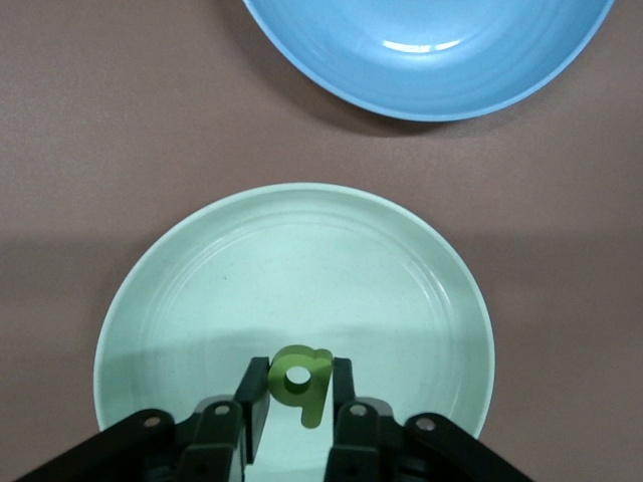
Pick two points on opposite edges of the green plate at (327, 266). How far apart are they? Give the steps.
Real span ≈ 17.7 cm
Opposite edges: (111, 303), (487, 312)
Apparent span = √((487 − 111)² + (312 − 303)²) = 376 px
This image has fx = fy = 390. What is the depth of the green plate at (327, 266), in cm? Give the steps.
Distance from the camera = focal length × real span ÷ apparent span = 390 × 17.7 ÷ 376 = 18.4 cm
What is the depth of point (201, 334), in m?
0.197
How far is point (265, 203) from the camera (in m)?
0.180
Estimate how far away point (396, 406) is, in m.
0.214
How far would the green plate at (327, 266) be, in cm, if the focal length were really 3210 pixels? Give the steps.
Distance from the camera = focal length × real span ÷ apparent span = 3210 × 17.7 ÷ 376 = 151.1 cm
